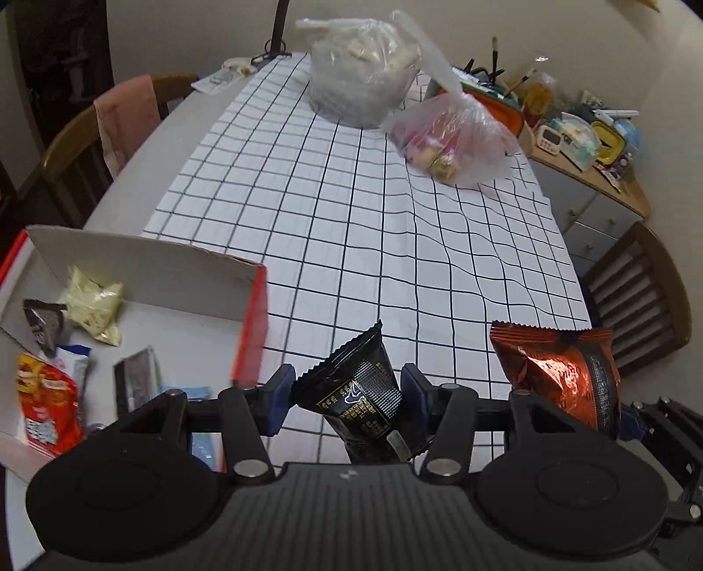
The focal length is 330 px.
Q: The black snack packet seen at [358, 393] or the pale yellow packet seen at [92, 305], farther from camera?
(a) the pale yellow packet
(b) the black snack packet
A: a
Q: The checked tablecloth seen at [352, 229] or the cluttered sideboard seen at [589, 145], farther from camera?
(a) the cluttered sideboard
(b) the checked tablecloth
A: a
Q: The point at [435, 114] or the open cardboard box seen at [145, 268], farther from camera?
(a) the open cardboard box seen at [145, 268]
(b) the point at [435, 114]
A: b
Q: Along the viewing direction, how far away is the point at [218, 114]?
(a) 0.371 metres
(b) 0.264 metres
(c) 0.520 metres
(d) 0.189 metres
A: c
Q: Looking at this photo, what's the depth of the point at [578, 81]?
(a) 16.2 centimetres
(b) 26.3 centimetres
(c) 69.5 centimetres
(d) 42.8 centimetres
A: c
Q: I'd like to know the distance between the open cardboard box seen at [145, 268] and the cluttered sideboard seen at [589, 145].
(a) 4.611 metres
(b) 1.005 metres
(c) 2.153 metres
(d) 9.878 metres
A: b
